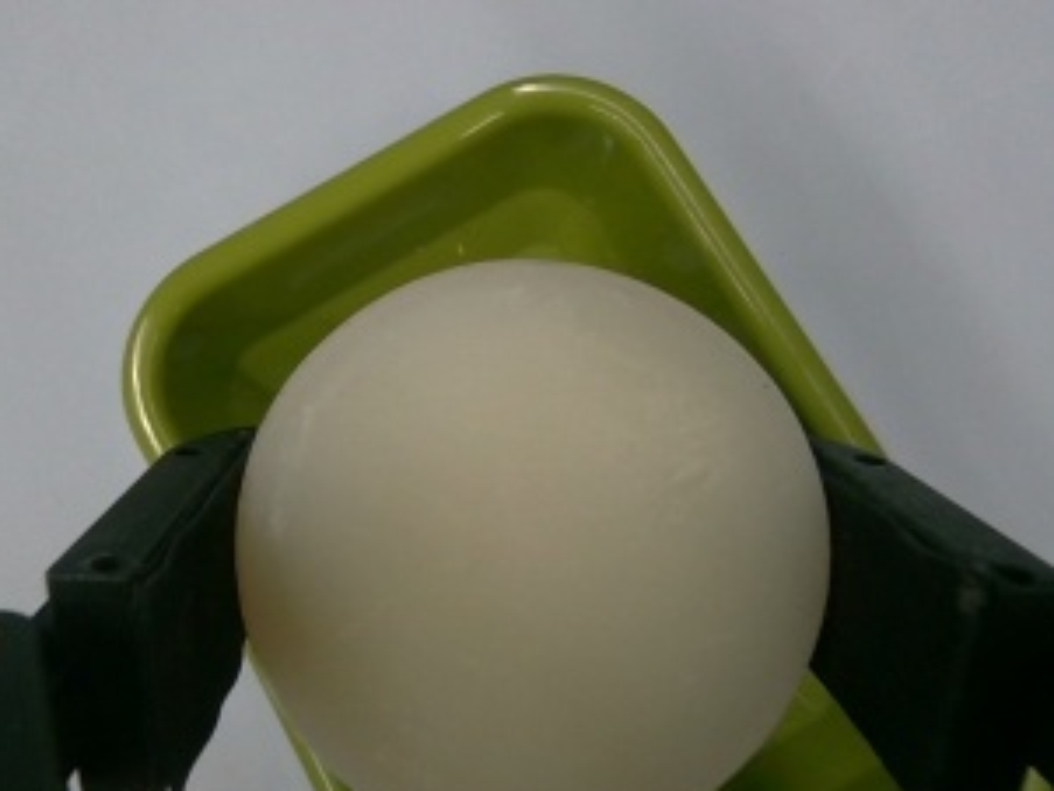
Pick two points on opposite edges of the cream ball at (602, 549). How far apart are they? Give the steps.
Actual span ~ 6.1 cm
Opposite edges: (239, 549), (828, 549)
Span in the image = 828 - 239 = 589 px
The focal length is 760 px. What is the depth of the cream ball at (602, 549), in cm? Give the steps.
Distance = focal length * actual span / span in the image = 760 * 6.1 / 589 = 7.9 cm
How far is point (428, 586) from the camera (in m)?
0.07
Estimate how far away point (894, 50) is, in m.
0.15
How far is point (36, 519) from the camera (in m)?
0.15
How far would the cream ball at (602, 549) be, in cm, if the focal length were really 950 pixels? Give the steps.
Distance = focal length * actual span / span in the image = 950 * 6.1 / 589 = 9.8 cm
